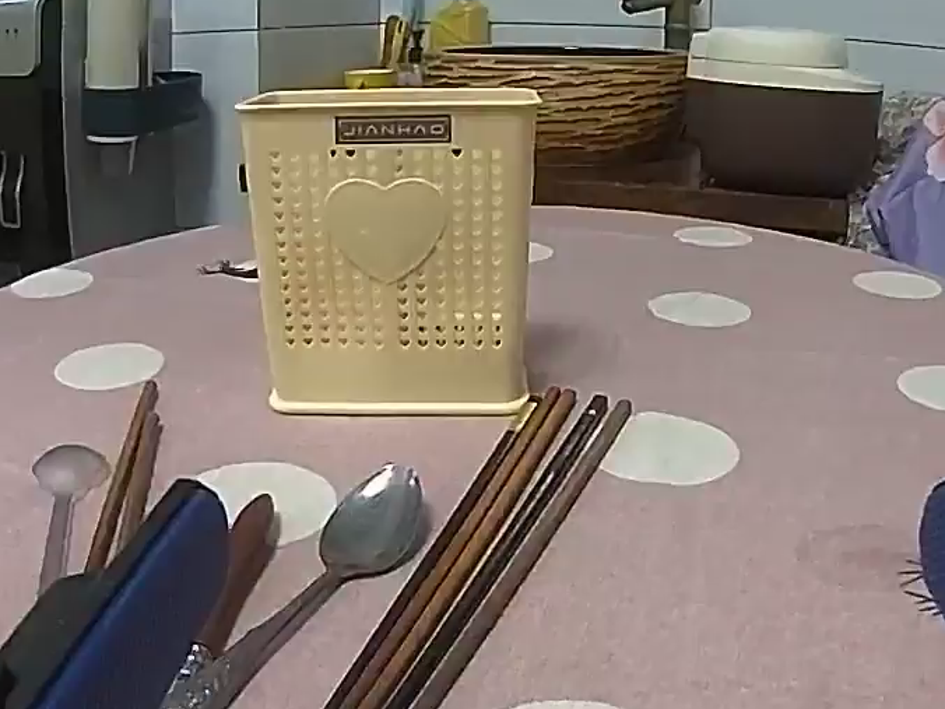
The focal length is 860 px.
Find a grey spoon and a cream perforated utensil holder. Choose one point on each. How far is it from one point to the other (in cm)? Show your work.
Grey spoon: pixel (69, 469), depth ≈ 33.9 cm
Cream perforated utensil holder: pixel (387, 197), depth ≈ 39.0 cm
Gap in the image plane ≈ 19.4 cm
Depth gap = 39.0 − 33.9 = 5.1 cm
Distance = √(gap in the image plane² + depth gap²) = √(19.4² + 5.1²) = 20.1 cm
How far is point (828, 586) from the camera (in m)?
0.288
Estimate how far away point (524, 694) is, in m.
0.236
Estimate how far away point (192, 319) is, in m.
0.541
